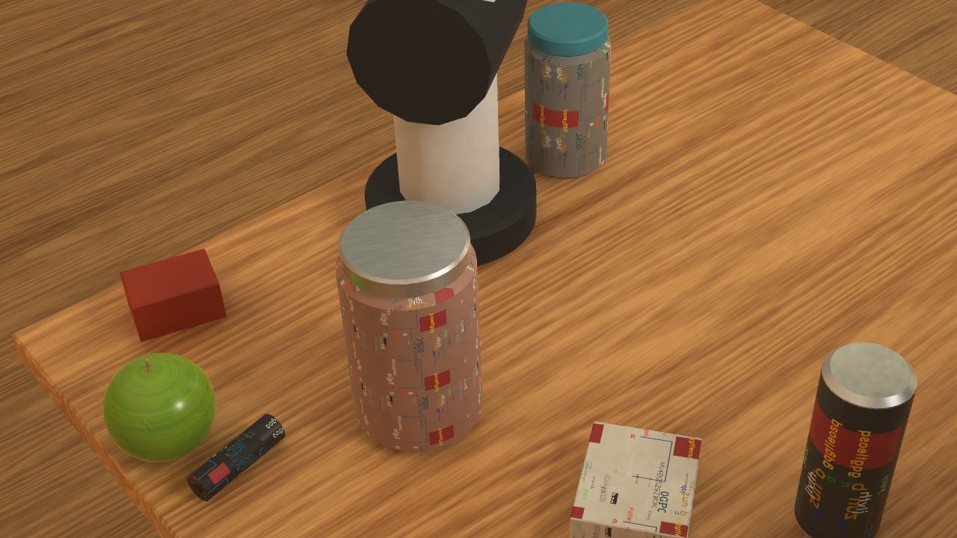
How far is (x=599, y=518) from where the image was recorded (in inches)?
31.34

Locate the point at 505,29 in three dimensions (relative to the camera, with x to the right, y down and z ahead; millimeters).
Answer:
(19, -172, 930)

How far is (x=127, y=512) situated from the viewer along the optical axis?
179.7 cm

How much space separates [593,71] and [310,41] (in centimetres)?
180.8

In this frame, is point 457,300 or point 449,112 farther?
point 449,112

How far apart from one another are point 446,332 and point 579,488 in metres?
0.129

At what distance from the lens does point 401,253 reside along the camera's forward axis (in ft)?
2.621

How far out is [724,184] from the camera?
109.8 centimetres

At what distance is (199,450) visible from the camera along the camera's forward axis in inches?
34.89

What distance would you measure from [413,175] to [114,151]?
160.4cm

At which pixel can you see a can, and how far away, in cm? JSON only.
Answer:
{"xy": [854, 441], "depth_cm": 74.0}

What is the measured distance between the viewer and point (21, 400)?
6.465 ft

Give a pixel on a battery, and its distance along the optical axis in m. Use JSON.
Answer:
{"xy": [235, 457], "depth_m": 0.855}

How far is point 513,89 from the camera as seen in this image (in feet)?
8.503

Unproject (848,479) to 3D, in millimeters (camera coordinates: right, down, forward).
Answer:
(218, 124, 761)

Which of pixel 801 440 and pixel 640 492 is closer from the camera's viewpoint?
pixel 640 492

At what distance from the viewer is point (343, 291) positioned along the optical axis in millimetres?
807

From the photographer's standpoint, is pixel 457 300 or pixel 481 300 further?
pixel 481 300

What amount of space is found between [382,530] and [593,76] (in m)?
0.417
